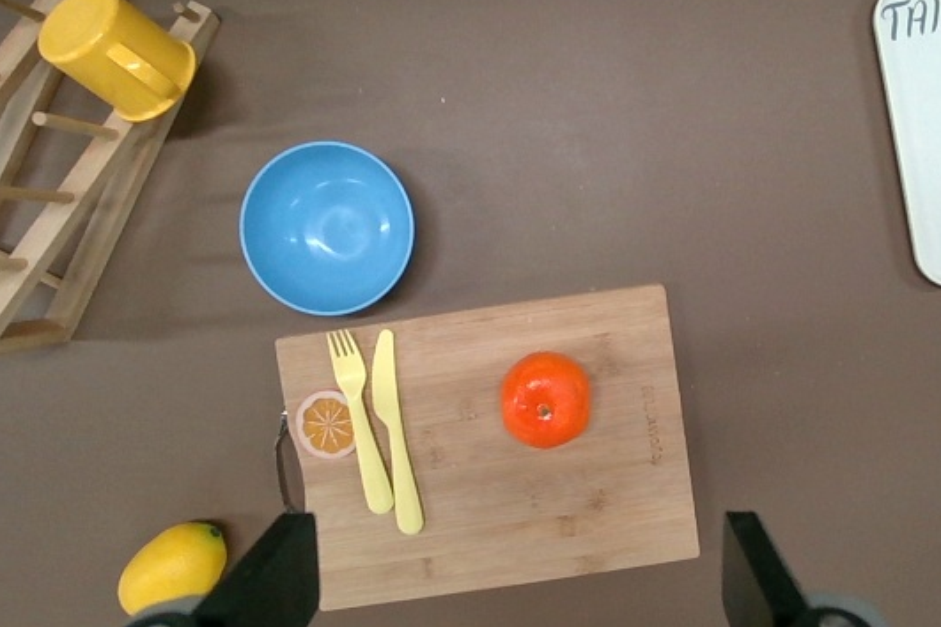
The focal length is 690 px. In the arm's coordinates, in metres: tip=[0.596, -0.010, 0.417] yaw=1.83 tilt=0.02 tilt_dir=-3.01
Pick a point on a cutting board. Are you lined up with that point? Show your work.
Cutting board: at (518, 516)
Where the gripper would land: (553, 307)
Offset right in the picture ≈ -0.034 m
Offset up in the picture ≈ -0.176 m
Picture right, in the arm's axes = (cos(yaw), sin(yaw)) = (cos(1.83), sin(1.83)) = (-0.256, 0.967)
Picture up, in the arm's axes = (-sin(yaw), cos(yaw)) = (-0.967, -0.256)
Move = offset right × picture right + offset up × picture up = -0.034 × (-0.256, 0.967) + (-0.176) × (-0.967, -0.256) = (0.179, 0.012) m
New position = tip + move = (0.596, -0.010) + (0.179, 0.012) = (0.775, 0.002) m
Length of the move = √(0.179² + 0.012²) = 0.179 m
Lined up (within 0.02 m)? 0.179 ≥ 0.02, so no
